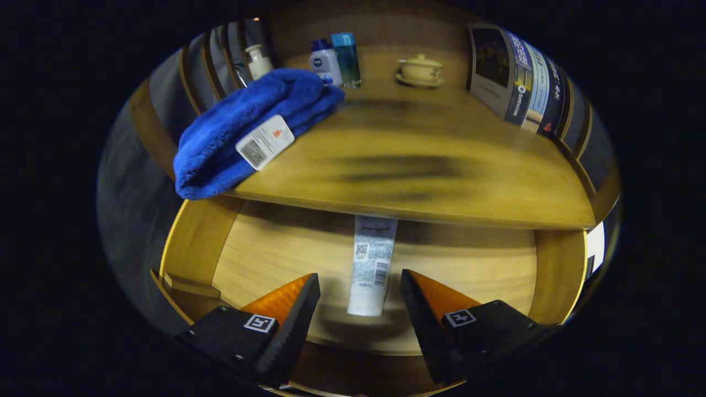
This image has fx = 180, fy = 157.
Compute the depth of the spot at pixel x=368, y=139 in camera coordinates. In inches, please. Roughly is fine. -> 6 in
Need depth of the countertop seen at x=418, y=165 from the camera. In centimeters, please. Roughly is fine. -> 12 cm
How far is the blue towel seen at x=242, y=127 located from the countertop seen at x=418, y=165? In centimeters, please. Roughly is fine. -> 14 cm
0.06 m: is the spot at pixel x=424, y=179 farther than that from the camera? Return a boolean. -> true
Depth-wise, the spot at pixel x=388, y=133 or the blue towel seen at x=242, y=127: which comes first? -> the blue towel seen at x=242, y=127
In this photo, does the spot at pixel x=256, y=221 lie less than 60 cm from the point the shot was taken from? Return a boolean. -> true
